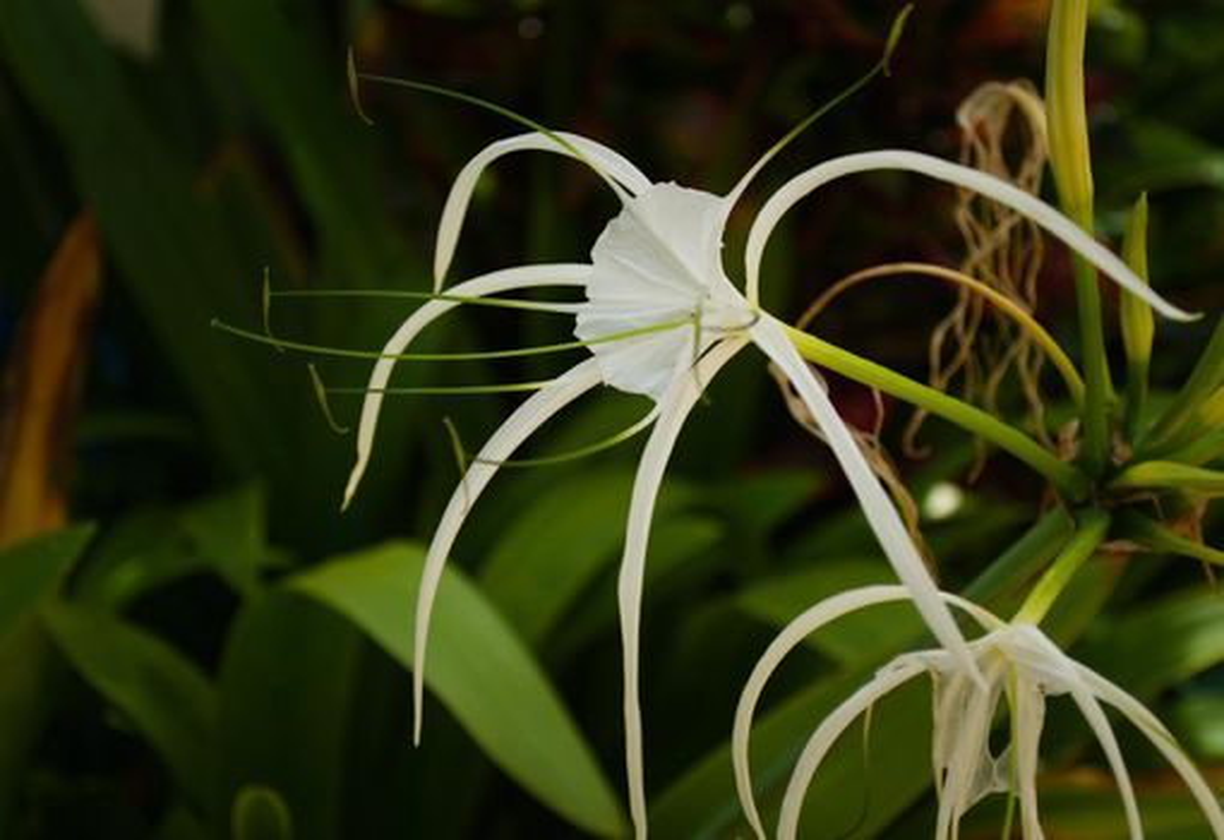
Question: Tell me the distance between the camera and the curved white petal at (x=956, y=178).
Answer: approximately 44.4 centimetres

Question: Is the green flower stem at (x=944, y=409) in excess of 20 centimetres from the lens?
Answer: yes

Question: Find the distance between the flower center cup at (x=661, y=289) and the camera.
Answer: approximately 48.7 centimetres

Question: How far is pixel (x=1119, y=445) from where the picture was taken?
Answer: approximately 54.2 centimetres

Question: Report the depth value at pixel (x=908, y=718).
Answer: approximately 67.0 centimetres

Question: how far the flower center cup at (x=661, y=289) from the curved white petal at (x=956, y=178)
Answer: approximately 6.9 centimetres

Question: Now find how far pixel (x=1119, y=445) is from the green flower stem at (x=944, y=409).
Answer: approximately 6.2 centimetres

